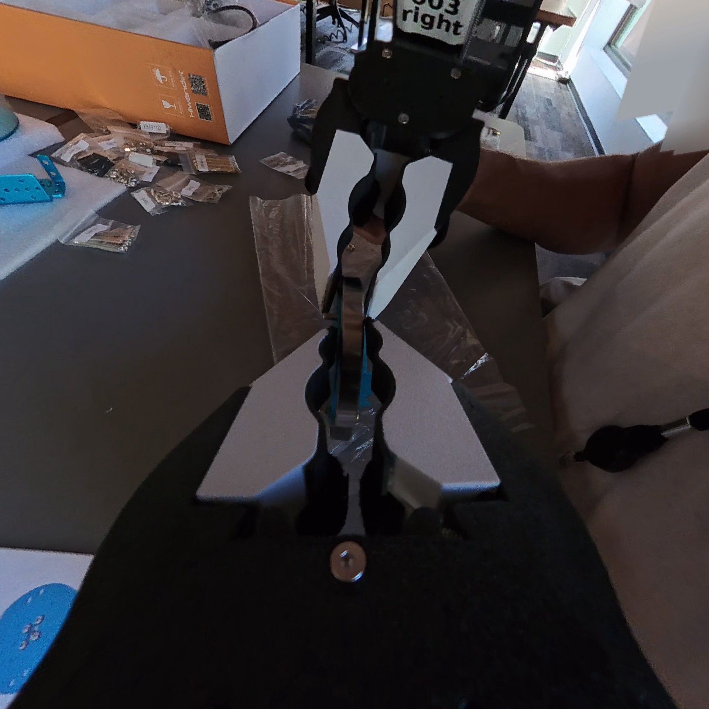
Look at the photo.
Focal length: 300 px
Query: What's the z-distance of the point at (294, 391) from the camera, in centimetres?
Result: About 9.2 cm
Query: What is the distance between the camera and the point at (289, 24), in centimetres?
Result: About 46.0 cm
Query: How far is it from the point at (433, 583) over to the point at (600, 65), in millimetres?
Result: About 4986 mm
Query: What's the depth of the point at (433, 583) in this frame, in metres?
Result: About 0.047 m
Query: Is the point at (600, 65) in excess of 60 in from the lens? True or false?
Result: True
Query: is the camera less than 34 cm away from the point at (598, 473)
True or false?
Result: True
